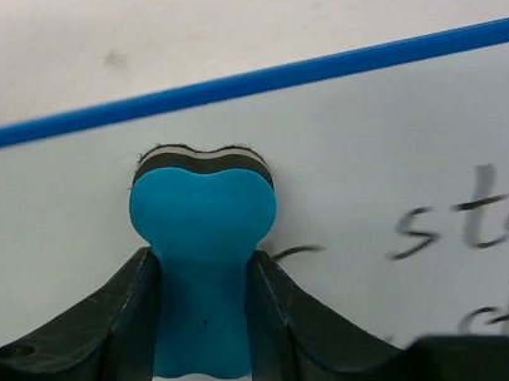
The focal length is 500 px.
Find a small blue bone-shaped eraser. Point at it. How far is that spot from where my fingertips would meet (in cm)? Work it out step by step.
Where the fingertips would meet: at (194, 253), depth ≈ 14.9 cm
Small blue bone-shaped eraser: at (202, 206), depth ≈ 13.0 cm
Ahead = object depth - fingertip depth = 13.0 - 14.9 = -1.9 cm
Right of the fingertips ≈ 0.2 cm
Down from the fingertips ≈ -1.5 cm
Distance = sqrt(ahead^2 + right^2 + down^2) = sqrt((-1.9)^2 + 0.2^2 + (-1.5)^2) = 2.4 cm
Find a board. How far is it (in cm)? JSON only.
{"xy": [441, 167], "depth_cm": 15.4}
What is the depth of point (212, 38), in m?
0.333
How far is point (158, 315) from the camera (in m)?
0.137
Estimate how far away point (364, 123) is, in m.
0.154
